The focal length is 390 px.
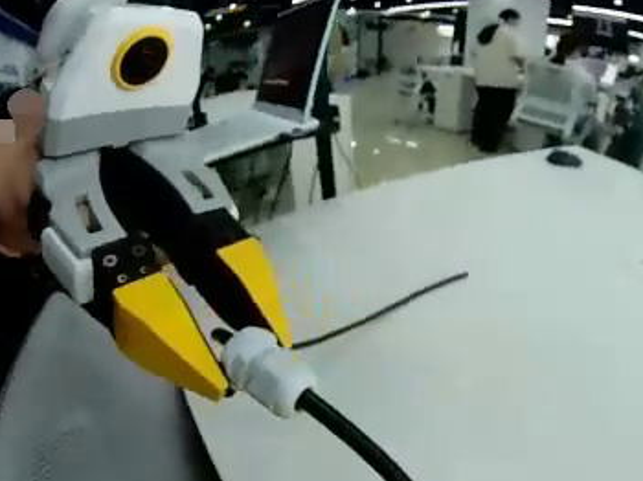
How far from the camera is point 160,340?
4.47 inches

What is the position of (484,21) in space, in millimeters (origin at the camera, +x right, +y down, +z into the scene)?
(1958, -3249, 4551)

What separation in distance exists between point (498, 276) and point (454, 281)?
2.34 inches

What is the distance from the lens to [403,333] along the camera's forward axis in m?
0.38

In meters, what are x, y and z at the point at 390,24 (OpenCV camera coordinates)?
(0.803, -3.440, 5.396)

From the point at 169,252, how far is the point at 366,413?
222 millimetres

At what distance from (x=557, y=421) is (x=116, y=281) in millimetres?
328

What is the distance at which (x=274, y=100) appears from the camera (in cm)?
76.1

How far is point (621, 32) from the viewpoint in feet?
8.07

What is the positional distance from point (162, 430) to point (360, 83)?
5.80m

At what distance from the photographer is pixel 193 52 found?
0.16 metres

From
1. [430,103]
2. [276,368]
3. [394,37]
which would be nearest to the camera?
[276,368]

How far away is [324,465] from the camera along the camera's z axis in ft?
0.87

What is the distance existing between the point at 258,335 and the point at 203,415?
260 millimetres

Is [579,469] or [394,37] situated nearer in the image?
[579,469]

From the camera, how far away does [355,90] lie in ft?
17.73

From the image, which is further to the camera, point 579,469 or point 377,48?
point 377,48

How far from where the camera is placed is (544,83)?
2.47 metres

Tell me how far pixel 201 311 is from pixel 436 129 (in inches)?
167.48

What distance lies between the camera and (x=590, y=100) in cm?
248.6

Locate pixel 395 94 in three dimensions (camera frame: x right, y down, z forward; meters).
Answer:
(0.879, -2.012, 4.976)

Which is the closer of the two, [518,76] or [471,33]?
[518,76]

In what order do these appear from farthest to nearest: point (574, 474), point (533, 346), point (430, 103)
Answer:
point (430, 103) > point (533, 346) > point (574, 474)
